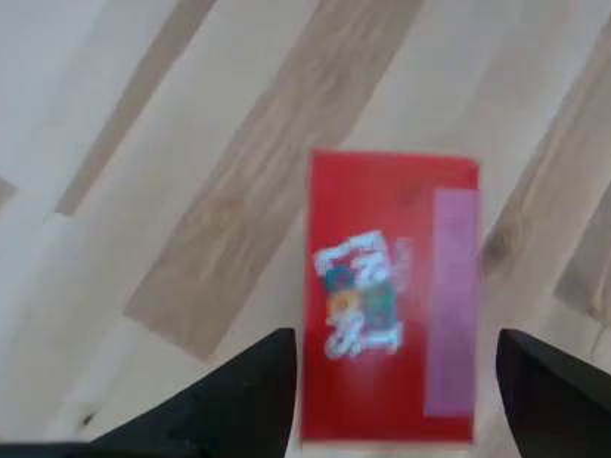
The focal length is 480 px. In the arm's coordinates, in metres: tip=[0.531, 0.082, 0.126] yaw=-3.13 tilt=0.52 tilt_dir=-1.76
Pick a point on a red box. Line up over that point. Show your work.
Red box: at (391, 297)
Spot straight below the gripper: (395, 351)
Error right in the picture ≈ -0.001 m
Error up in the picture ≈ 0.012 m
Picture right, in the arm's axes = (cos(yaw), sin(yaw)) = (cos(-3.13), sin(-3.13)) = (-1.000, -0.012)
Picture up, in the arm's axes = (-sin(yaw), cos(yaw)) = (0.012, -1.000)
Move = error right · picture right + error up · picture up = -0.001 · (-1.000, -0.012) + 0.012 · (0.012, -1.000) = (0.001, -0.012) m
New position = tip + move = (0.531, 0.082) + (0.001, -0.012) = (0.532, 0.070) m
Length of the move = √(0.001² + (-0.012)²) = 0.012 m
Lined up before moving (within 0.02 m)? 0.012 < 0.02, so yes
